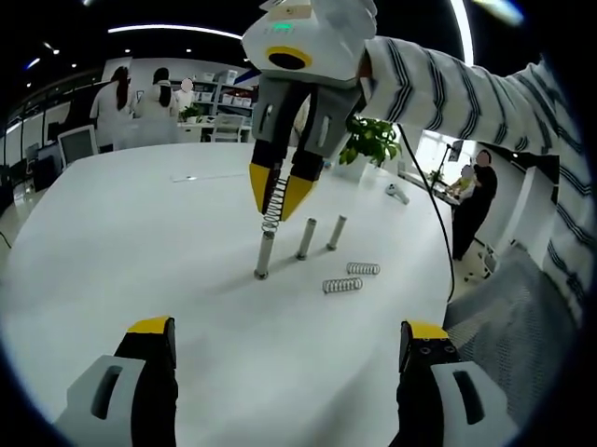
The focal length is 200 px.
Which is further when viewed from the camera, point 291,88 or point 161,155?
point 161,155

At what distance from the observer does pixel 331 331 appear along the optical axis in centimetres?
17.9

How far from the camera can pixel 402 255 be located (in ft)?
1.152

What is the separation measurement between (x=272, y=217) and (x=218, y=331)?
0.119m

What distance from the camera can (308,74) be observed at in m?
0.105

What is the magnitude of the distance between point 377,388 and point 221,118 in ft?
11.294

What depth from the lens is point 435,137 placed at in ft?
12.920

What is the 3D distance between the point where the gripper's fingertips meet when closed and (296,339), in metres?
0.064

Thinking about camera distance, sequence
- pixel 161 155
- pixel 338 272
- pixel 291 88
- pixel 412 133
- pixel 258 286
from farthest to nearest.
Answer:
pixel 412 133, pixel 161 155, pixel 338 272, pixel 258 286, pixel 291 88

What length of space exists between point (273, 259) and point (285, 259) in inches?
0.67

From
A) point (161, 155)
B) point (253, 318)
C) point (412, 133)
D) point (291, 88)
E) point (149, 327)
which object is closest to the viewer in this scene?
point (149, 327)

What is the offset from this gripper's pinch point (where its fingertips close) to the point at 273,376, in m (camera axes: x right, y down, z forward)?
(-0.020, 0.059, 0.012)

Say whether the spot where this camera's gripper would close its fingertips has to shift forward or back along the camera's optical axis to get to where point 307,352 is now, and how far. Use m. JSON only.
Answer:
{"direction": "forward", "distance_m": 0.039}

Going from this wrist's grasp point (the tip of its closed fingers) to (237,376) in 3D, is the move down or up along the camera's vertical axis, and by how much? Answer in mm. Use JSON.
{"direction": "down", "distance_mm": 56}

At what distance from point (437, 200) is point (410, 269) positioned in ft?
4.641

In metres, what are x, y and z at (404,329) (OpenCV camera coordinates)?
(0.066, 0.058, 0.094)

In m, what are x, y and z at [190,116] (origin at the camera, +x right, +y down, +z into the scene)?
(-1.823, -2.040, 2.706)

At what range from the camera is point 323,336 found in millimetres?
173

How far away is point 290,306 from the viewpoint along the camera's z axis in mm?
198

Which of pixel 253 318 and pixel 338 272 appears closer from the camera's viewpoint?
pixel 253 318

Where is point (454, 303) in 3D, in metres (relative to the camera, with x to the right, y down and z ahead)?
(0.275, 0.122, 0.237)

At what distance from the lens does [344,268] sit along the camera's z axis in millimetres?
275

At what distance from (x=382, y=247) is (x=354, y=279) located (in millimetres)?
156

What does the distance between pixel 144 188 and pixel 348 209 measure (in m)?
0.498

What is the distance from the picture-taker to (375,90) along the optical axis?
0.146 metres

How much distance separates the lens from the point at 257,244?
0.909 feet

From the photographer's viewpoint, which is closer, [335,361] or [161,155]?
[335,361]
